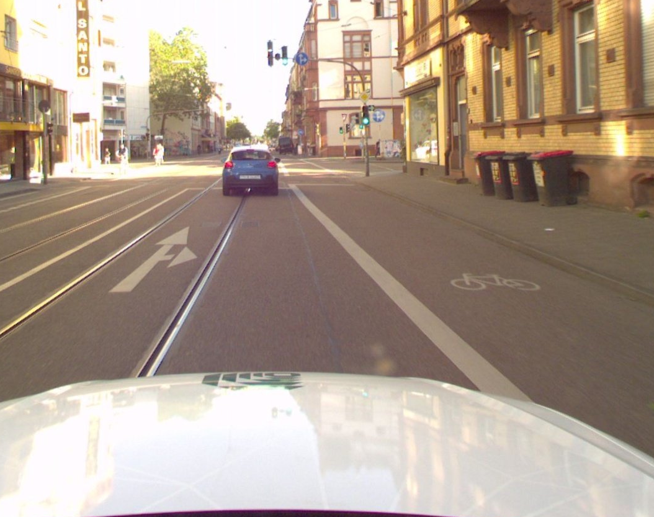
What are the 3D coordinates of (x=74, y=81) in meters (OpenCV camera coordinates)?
(-15.51, -10.51, 33.96)

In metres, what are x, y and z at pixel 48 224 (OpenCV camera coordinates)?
(-5.74, -0.65, 11.76)

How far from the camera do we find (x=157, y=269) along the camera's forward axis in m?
7.35

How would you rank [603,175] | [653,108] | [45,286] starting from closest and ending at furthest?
[45,286], [653,108], [603,175]

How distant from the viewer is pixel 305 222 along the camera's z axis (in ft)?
38.1

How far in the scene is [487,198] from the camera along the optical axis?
13.9 metres

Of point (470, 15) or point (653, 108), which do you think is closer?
point (653, 108)

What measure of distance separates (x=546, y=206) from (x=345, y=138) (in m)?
48.3

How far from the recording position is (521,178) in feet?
44.3

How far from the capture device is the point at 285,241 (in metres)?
9.35

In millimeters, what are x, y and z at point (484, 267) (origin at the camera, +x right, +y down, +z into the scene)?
(1829, 46, 7752)

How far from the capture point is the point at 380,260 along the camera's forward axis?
8.09m

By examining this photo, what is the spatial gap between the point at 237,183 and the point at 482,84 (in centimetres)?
748

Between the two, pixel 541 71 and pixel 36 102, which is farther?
pixel 36 102

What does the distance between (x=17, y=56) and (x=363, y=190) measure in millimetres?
18138

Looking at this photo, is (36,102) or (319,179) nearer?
(319,179)

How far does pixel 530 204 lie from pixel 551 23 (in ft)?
12.7

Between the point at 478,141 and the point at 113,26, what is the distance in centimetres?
6096

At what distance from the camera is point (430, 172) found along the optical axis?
73.9ft

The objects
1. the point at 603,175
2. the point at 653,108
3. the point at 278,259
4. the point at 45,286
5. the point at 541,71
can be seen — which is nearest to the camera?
the point at 45,286

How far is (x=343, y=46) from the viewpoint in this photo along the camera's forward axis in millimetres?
57645

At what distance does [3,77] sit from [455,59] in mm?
19887

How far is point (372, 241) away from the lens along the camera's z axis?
9522mm
